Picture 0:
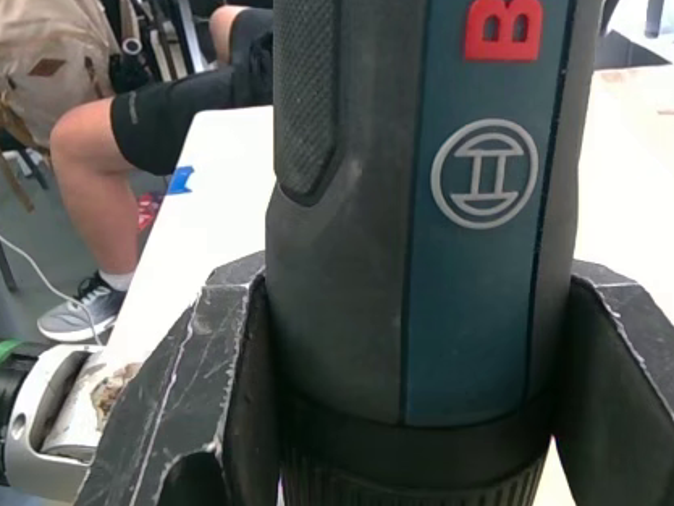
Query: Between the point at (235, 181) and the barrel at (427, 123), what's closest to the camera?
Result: the barrel at (427, 123)
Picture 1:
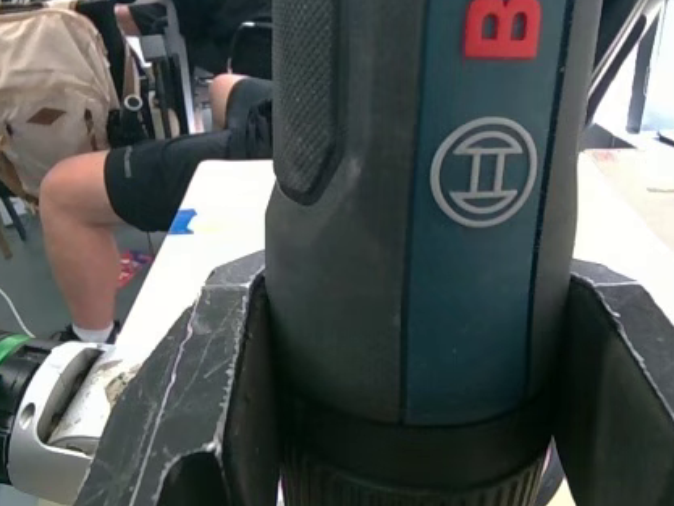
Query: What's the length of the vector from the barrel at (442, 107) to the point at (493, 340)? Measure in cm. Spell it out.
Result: three centimetres
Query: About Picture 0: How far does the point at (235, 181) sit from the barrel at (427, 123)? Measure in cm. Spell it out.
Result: forty-six centimetres
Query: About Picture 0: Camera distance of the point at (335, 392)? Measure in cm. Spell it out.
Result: eight centimetres
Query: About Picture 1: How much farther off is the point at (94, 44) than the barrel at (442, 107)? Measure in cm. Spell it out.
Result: one hundred nineteen centimetres
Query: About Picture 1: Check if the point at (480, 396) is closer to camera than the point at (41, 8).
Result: yes
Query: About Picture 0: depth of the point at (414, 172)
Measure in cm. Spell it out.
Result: six centimetres
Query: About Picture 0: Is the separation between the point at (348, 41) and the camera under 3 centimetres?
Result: no
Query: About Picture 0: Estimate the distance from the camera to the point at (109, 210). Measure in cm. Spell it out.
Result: one hundred twenty-eight centimetres
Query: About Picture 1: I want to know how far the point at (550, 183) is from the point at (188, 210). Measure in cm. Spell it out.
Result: fifty-one centimetres
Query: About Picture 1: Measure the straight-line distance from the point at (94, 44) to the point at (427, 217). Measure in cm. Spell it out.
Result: one hundred thirty-four centimetres
